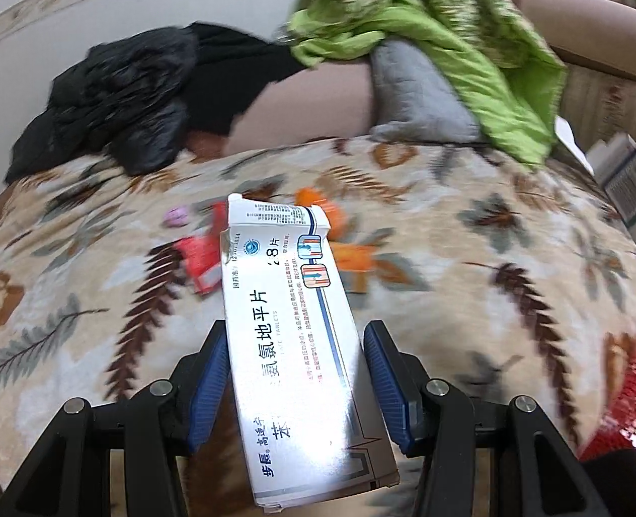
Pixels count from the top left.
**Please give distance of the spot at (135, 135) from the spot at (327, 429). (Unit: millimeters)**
Roughly 602 millimetres

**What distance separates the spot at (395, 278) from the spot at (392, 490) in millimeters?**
Roughly 203 millimetres

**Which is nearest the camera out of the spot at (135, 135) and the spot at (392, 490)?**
The spot at (392, 490)

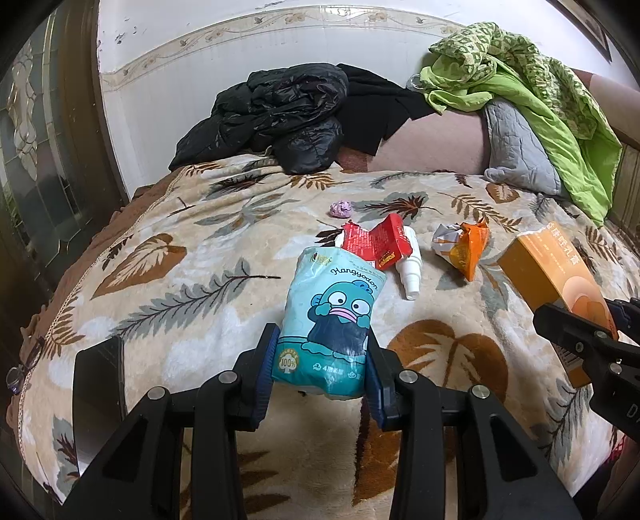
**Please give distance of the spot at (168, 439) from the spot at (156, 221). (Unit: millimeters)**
Roughly 455 millimetres

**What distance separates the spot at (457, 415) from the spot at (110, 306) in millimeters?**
Roughly 352 millimetres

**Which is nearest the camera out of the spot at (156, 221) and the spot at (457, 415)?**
The spot at (457, 415)

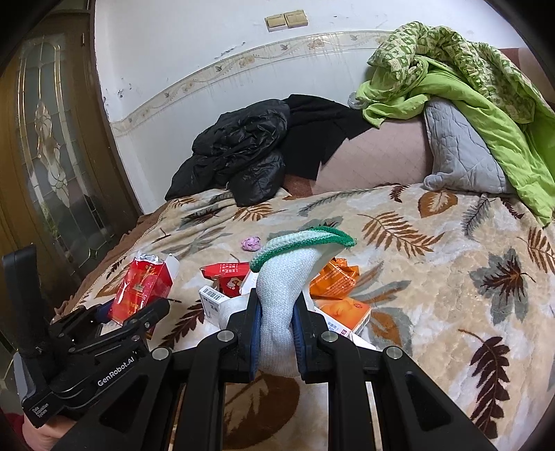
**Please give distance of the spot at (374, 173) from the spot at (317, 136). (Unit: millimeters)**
Roughly 197 millimetres

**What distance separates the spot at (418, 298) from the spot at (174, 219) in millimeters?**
Roughly 662 millimetres

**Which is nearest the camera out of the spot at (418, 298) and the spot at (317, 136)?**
The spot at (418, 298)

